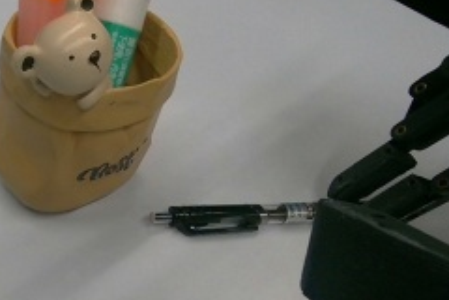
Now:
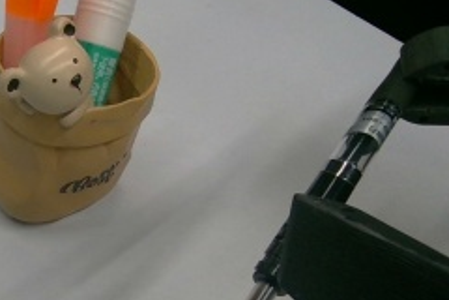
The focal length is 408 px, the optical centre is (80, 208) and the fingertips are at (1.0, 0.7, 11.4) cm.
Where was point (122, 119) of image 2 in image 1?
[142, 101]
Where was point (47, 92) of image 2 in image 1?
[64, 71]
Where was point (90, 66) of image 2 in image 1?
[109, 44]
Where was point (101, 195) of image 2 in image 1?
[121, 183]
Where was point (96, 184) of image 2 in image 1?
[115, 171]
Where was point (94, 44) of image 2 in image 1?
[113, 22]
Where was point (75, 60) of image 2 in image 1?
[94, 36]
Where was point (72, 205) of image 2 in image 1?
[89, 193]
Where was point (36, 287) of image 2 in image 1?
[52, 280]
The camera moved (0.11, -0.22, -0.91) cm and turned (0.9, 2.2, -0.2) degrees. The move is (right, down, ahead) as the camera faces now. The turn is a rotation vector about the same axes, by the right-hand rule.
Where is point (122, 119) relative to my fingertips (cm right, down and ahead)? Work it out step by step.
Match in image 1: (142, 101)
Lens distortion: small
Corrected for the turn = (142, 101) rotated by (-0.9, -2.2, 0.2) degrees = (126, 109)
Disparity in y = 109 - 119 = -10 px
Pixels from centre = 109 - 208 = -99 px
Depth = (focal length · move down - pixels from centre · move ahead) / disparity = (408 · (-0.22) - (-99) · (-0.91)) / (-10) = (-89.76 - 90.09) / (-10) = -179.85 / (-10) = 18.0 cm
Right of the camera = (x - centre x) · depth / focal length = (122 - 80) · 18.0 / 408 = 1.9 cm
Down from the camera = (y - centre y) · depth / focal length = (119 - 208) · 18.0 / 408 = -3.9 cm
Offset = (right, down, depth) - fingertips = (1.9, -3.9, 18.0) - (1.0, 0.7, 11.4) = (0.9, -4.6, 6.6) cm
Would the fingertips close on that exact spot? no
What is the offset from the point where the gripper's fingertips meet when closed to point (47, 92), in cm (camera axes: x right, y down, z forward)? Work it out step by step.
Match in image 1: (64, 71)
Lens distortion: small
Corrected for the turn = (64, 71) rotated by (-0.9, -2.2, 0.2) degrees = (49, 78)
Disparity in y = 78 - 92 = -14 px
Pixels from centre = 78 - 208 = -130 px
Depth = (focal length · move down - pixels from centre · move ahead) / disparity = (408 · (-0.22) - (-130) · (-0.91)) / (-14) = (-89.76 - 118.3) / (-14) = -208.06 / (-14) = 14.9 cm
Right of the camera = (x - centre x) · depth / focal length = (47 - 80) · 14.9 / 408 = -1.2 cm
Down from the camera = (y - centre y) · depth / focal length = (92 - 208) · 14.9 / 408 = -4.2 cm
Offset = (right, down, depth) - fingertips = (-1.2, -4.2, 14.9) - (1.0, 0.7, 11.4) = (-2.2, -4.9, 3.5) cm
Would the fingertips close on that exact spot? no
